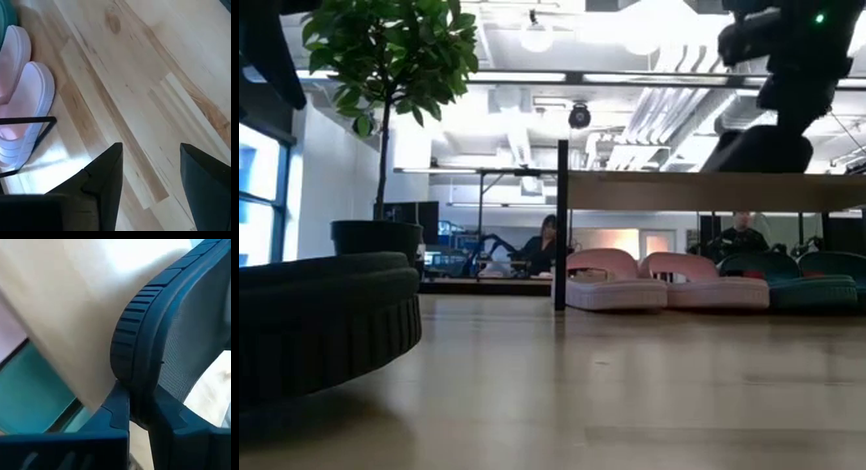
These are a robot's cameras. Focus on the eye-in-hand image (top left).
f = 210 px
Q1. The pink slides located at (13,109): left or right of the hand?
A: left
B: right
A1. A

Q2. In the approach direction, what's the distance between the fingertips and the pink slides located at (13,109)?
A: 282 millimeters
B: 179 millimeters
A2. A

